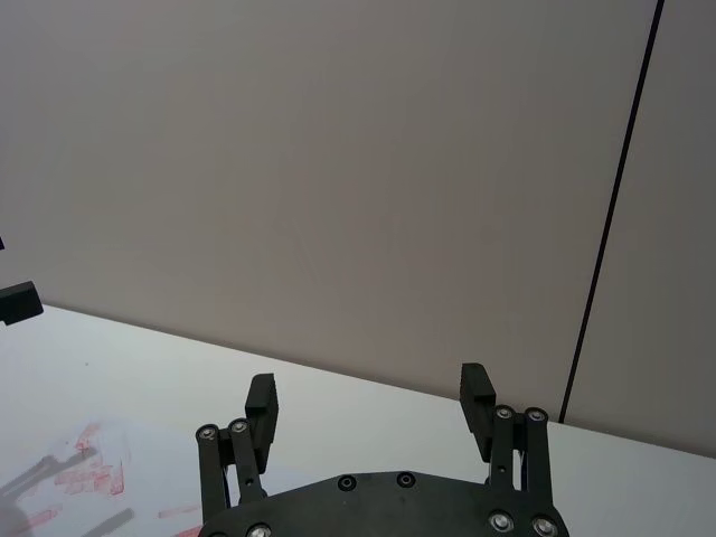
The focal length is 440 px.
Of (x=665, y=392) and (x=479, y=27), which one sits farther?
(x=665, y=392)

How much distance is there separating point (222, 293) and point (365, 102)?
27.7 cm

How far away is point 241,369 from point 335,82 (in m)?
0.31

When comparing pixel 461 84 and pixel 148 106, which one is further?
pixel 148 106

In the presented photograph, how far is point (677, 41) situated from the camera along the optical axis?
28.5 cm

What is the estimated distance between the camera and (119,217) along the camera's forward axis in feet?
1.75

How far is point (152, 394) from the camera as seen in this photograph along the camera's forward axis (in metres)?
0.45

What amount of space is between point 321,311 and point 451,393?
160mm

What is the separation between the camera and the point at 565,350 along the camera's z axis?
0.39m

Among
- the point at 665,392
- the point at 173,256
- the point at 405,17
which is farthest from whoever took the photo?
the point at 173,256

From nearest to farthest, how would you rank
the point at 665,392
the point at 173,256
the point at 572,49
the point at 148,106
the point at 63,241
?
the point at 572,49
the point at 665,392
the point at 148,106
the point at 173,256
the point at 63,241

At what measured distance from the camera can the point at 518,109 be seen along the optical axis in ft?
1.10

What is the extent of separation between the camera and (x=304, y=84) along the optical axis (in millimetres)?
387

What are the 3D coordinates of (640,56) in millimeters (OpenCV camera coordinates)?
(192, -144, 296)

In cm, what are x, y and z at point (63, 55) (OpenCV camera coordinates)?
(-31.6, -23.0, 47.0)

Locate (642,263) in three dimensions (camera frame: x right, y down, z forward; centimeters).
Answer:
(22.5, -0.4, 34.3)

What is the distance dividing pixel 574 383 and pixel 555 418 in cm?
4.6

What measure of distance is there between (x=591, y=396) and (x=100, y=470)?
434 millimetres

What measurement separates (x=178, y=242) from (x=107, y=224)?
0.11 meters

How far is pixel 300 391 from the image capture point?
0.46 m

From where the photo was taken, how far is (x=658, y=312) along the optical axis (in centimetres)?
35.3

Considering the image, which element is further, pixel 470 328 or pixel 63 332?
pixel 63 332

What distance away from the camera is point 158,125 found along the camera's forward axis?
1.509ft
